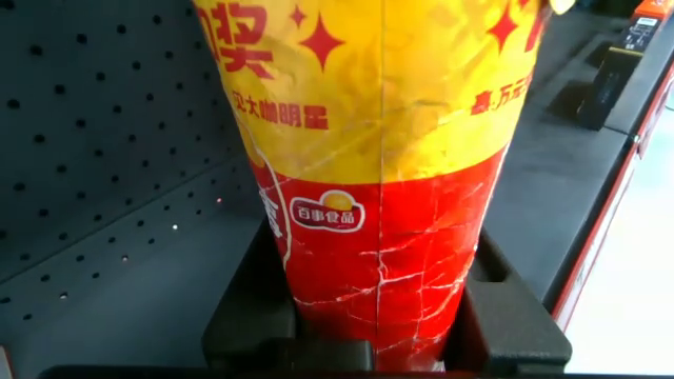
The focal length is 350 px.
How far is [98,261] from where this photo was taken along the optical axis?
0.923 ft

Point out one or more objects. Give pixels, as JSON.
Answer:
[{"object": "can", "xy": [380, 158]}]

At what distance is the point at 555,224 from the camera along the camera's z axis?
367mm

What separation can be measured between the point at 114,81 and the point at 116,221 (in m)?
0.11

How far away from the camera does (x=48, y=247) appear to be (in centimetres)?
24.9

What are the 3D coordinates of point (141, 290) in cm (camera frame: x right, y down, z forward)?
(-16.8, 8.2, 29.2)

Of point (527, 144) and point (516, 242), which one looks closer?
point (516, 242)

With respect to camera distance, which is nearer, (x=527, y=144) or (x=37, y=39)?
(x=37, y=39)

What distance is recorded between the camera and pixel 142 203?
0.954ft

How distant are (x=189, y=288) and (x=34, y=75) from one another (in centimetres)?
18.6

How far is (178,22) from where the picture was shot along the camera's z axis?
0.819ft

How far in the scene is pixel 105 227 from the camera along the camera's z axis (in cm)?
27.4

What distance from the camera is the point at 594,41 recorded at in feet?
2.38

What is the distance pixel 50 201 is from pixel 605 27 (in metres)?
1.04

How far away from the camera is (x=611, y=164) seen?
0.44 meters

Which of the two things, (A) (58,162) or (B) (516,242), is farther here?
(B) (516,242)

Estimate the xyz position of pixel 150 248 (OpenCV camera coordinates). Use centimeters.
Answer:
(-17.2, 5.0, 31.3)

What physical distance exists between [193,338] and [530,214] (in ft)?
1.17
